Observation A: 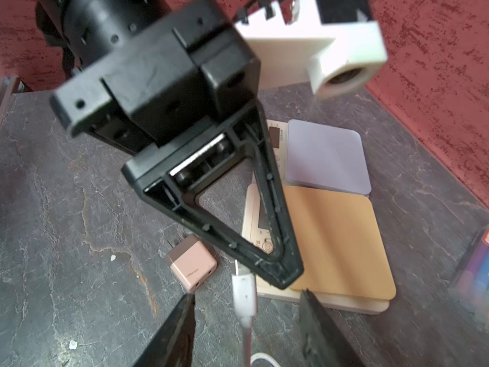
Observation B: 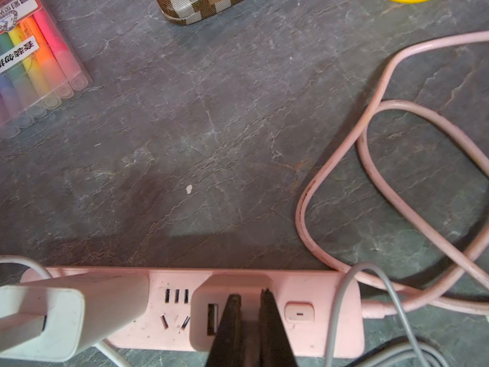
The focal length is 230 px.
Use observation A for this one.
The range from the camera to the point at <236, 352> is 238 millimetres.
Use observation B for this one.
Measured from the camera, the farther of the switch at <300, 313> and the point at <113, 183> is the point at <113, 183>.
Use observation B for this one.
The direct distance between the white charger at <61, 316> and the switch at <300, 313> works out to 122 millimetres.
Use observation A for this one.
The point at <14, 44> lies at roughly 396 millimetres from the camera.
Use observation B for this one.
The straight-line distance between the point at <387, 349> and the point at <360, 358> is 19 millimetres.
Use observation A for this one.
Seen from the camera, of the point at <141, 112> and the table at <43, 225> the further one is the table at <43, 225>.
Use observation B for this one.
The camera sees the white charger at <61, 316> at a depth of 98 millimetres.
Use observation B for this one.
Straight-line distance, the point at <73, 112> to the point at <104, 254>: 135 millimetres.
